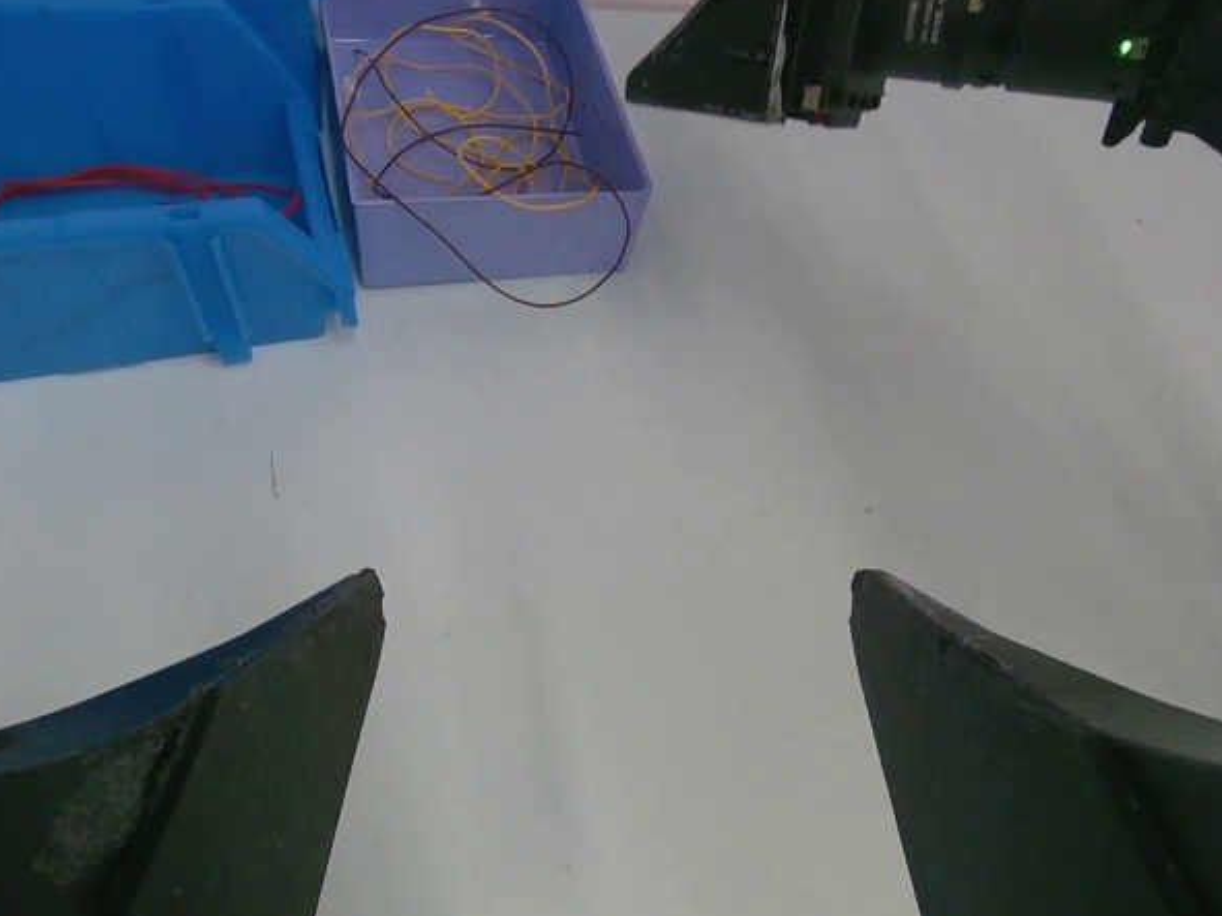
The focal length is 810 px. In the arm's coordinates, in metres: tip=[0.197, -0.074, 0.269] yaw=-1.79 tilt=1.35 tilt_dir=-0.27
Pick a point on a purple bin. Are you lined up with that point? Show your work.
Purple bin: pixel (513, 240)
Spot straight below the gripper: (512, 773)
Offset right in the picture ≈ -0.017 m
Offset up in the picture ≈ 0.291 m
Picture right, in the arm's axes = (cos(yaw), sin(yaw)) = (cos(-1.79), sin(-1.79)) = (-0.217, -0.976)
Picture up, in the arm's axes = (-sin(yaw), cos(yaw)) = (0.976, -0.217)
Move = offset right * picture right + offset up * picture up = -0.017 * (-0.217, -0.976) + 0.291 * (0.976, -0.217) = (0.288, -0.047) m
Target = tip + move = (0.197, -0.074) + (0.288, -0.047) = (0.485, -0.121) m
Distance to move = sqrt(0.288^2 + (-0.047)^2) = 0.292 m
Lined up (within 0.02 m)? 0.292 >= 0.02, so no
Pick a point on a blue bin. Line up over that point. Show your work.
Blue bin: pixel (100, 278)
Spot straight below the gripper: (512, 773)
Offset right in the picture ≈ -0.200 m
Offset up in the picture ≈ 0.197 m
Picture right, in the arm's axes = (cos(yaw), sin(yaw)) = (cos(-1.79), sin(-1.79)) = (-0.217, -0.976)
Picture up, in the arm's axes = (-sin(yaw), cos(yaw)) = (0.976, -0.217)
Move = offset right * picture right + offset up * picture up = -0.200 * (-0.217, -0.976) + 0.197 * (0.976, -0.217) = (0.236, 0.152) m
Target = tip + move = (0.197, -0.074) + (0.236, 0.152) = (0.433, 0.078) m
Distance to move = sqrt(0.236^2 + 0.152^2) = 0.281 m
Lined up before the move (within 0.02 m)? 0.281 >= 0.02, so no
